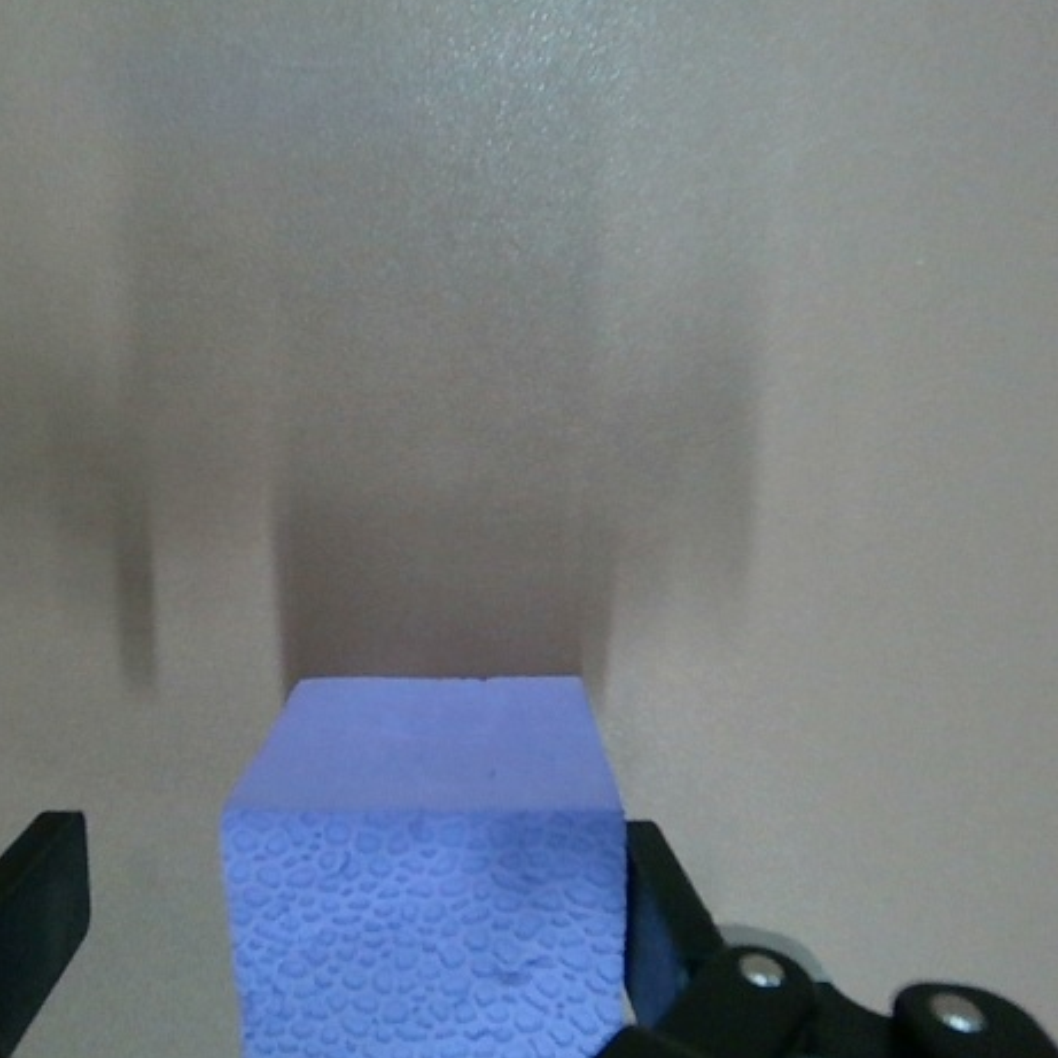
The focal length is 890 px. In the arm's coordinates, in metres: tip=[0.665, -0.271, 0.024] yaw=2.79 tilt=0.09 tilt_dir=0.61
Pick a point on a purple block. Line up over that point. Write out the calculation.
Purple block: at (423, 829)
Spot straight below the gripper: (350, 865)
Gap right in the picture ≈ 0.014 m
Gap up in the picture ≈ 0.024 m
Picture right, in the arm's axes = (cos(yaw), sin(yaw)) = (cos(2.79), sin(2.79)) = (-0.939, 0.344)
Picture up, in the arm's axes = (-sin(yaw), cos(yaw)) = (-0.344, -0.939)
Move = gap right × picture right + gap up × picture up = 0.014 × (-0.939, 0.344) + 0.024 × (-0.344, -0.939) = (-0.021, -0.018) m
Target = tip + move = (0.665, -0.271) + (-0.021, -0.018) = (0.644, -0.289) m
Length of the move = √((-0.021)² + (-0.018)²) = 0.028 m
Lined up to begin with (within 0.02 m)? 0.028 ≥ 0.02, so no
